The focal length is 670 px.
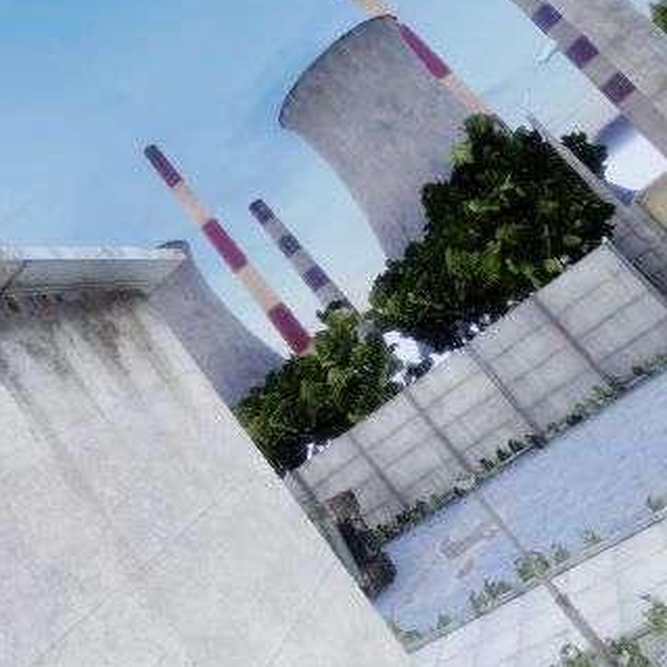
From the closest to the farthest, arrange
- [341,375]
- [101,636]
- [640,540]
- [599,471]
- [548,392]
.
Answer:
[101,636] < [640,540] < [599,471] < [548,392] < [341,375]

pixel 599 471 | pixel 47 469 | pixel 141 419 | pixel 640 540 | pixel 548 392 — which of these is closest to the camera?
pixel 47 469

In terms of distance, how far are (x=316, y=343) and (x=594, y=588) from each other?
1656 cm

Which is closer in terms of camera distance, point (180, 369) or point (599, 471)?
point (180, 369)

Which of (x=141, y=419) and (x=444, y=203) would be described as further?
(x=444, y=203)

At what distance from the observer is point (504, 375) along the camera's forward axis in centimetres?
2415

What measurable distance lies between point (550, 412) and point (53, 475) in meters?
20.5

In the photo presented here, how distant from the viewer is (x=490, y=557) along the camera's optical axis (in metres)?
17.7

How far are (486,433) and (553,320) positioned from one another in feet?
14.7

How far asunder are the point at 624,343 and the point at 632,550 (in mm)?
10538

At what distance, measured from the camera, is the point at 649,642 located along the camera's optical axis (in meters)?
10.9

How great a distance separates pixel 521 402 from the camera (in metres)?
24.1

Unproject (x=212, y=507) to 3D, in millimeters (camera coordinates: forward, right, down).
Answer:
(7019, -1293, 1751)

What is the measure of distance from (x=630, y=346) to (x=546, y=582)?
46.1ft

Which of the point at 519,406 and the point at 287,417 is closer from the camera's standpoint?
the point at 519,406

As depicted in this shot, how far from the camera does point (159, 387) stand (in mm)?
7507

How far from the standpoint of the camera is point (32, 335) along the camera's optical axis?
6381mm

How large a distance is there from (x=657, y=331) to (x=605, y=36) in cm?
1949

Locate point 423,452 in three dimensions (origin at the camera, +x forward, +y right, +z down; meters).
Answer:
(25.38, 2.98, 4.10)

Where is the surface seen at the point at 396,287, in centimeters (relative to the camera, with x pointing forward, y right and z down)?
(2870, 243, -206)

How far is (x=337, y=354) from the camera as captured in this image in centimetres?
2709

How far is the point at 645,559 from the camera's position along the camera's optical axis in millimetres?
12986

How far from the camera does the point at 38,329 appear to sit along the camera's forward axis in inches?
256
